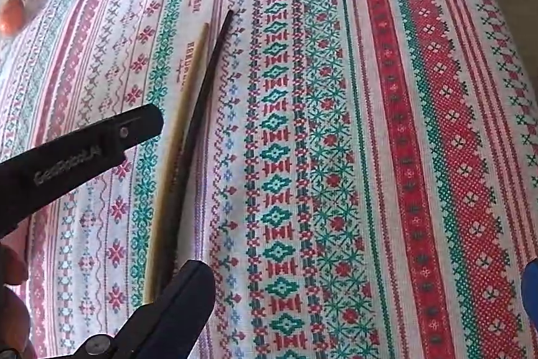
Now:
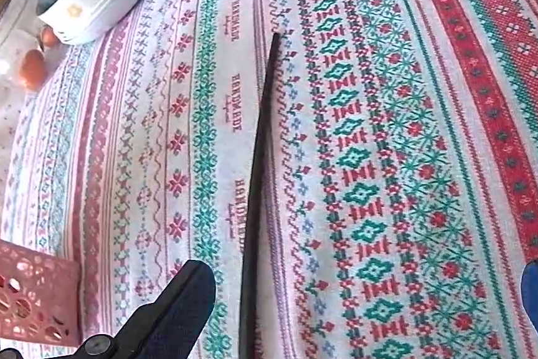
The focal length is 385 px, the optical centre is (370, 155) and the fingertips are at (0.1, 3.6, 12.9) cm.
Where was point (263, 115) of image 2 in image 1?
[207, 79]
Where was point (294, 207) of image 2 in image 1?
[220, 158]
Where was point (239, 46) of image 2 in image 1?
[198, 17]
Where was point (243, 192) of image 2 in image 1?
[181, 142]
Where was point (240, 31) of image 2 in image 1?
[201, 4]
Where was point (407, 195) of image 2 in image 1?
[312, 157]
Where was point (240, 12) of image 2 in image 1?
out of view
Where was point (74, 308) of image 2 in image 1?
[23, 237]
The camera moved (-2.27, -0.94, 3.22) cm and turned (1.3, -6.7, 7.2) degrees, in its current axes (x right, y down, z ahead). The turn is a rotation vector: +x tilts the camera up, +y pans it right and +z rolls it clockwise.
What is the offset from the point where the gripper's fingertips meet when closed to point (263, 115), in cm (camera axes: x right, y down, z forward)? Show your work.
Match in image 1: (207, 79)
Lens distortion: too large to triangulate
Depth ≈ 20.7 cm
Right of the camera ≈ -5.9 cm
Down from the camera ≈ -2.2 cm
From the fingertips = (right, down, depth) - fingertips = (-5.9, -2.2, 20.7) - (0.1, 3.6, 12.9) = (-6.0, -5.8, 7.8) cm
Between the fingers? no
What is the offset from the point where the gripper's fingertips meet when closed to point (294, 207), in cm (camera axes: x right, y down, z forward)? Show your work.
Match in image 1: (220, 158)
Lens distortion: small
Corrected for the turn = (220, 158) rotated by (-1.3, 6.7, -7.2) degrees = (272, 182)
Parallax in y = 182 - 207 = -25 px
Pixels from centre = 182 - 155 = 27 px
Depth = (focal length · move down - pixels from centre · move ahead) / parallax = (385 · (-0.94) - 27 · 3.22) / (-25) = (-361.9 - 86.94) / (-25) = -448.84 / (-25) = 18.0 cm
Right of the camera = (x - centre x) · depth / focal length = (294 - 370) · 18.0 / 385 = -3.6 cm
Down from the camera = (y - centre y) · depth / focal length = (207 - 155) · 18.0 / 385 = 2.4 cm
From the fingertips = (right, down, depth) - fingertips = (-3.6, 2.4, 18.0) - (0.1, 3.6, 12.9) = (-3.7, -1.2, 5.1) cm
Between the fingers? no
